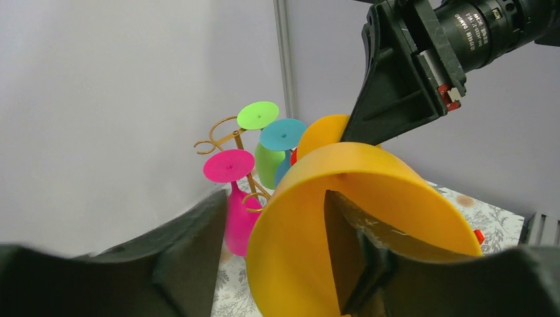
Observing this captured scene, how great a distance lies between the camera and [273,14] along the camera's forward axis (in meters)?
0.806

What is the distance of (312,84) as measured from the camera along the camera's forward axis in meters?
0.902

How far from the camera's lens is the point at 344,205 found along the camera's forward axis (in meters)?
0.117

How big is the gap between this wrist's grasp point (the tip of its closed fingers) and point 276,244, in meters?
0.031

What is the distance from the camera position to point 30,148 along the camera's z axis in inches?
19.05

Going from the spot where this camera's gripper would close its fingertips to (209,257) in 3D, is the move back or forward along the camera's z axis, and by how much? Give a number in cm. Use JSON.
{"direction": "back", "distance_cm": 4.1}

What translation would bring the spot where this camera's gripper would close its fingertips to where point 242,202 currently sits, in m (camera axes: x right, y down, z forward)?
(-0.059, 0.045, 0.292)

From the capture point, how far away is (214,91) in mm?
744

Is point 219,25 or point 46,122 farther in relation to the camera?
point 219,25

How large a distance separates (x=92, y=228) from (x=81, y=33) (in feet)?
1.303

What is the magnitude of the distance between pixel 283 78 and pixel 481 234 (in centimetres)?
69.0

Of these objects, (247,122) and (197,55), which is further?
(197,55)

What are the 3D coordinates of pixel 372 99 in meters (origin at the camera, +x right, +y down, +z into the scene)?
(0.074, -0.050, 0.230)

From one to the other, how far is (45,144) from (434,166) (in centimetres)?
89.2

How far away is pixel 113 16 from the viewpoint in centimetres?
51.3

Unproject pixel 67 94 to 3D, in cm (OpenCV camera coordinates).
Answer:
(-38.1, -11.9, 49.8)

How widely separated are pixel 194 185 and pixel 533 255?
0.822 m

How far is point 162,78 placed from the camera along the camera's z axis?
0.624m

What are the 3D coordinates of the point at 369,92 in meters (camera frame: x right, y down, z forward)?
(0.071, -0.056, 0.229)

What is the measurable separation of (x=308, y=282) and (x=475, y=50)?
204mm

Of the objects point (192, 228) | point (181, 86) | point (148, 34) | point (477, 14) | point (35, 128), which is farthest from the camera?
point (181, 86)

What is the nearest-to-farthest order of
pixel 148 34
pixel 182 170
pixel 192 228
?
1. pixel 192 228
2. pixel 148 34
3. pixel 182 170

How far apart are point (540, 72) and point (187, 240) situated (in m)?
0.704

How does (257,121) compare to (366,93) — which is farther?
(257,121)

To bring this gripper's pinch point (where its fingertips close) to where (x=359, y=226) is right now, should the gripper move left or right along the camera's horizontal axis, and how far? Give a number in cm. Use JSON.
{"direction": "right", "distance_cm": 2.8}

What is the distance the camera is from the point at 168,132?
2.236 ft

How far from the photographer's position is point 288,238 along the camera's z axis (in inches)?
6.73
